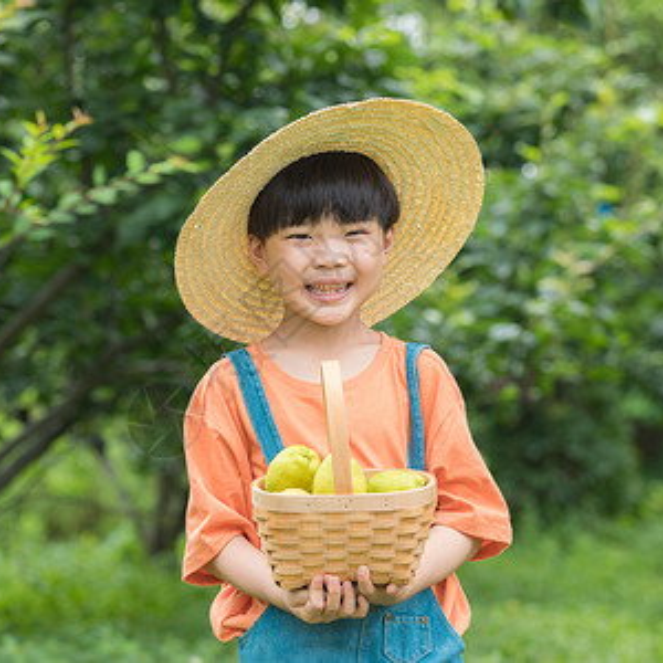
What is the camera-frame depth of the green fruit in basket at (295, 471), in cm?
229.9
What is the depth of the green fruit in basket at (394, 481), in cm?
229.6
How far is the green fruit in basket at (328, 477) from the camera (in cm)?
226.7
